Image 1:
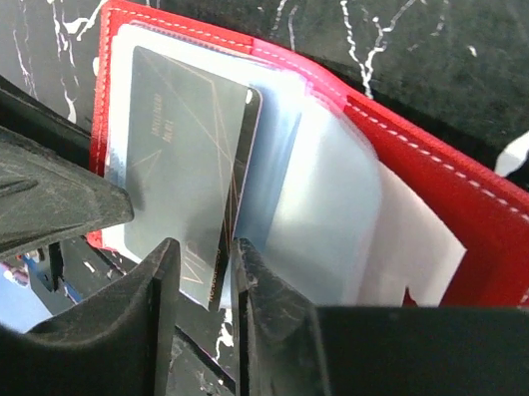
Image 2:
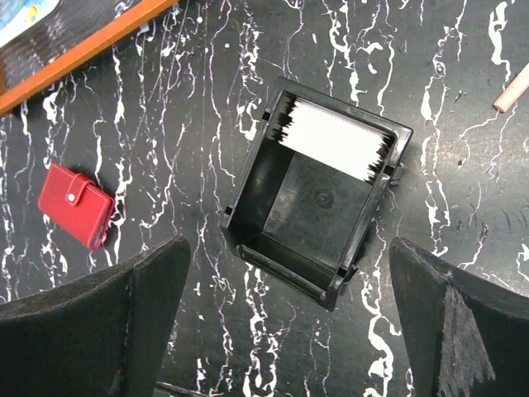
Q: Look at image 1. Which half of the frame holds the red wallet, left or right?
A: right
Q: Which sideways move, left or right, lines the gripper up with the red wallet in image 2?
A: left
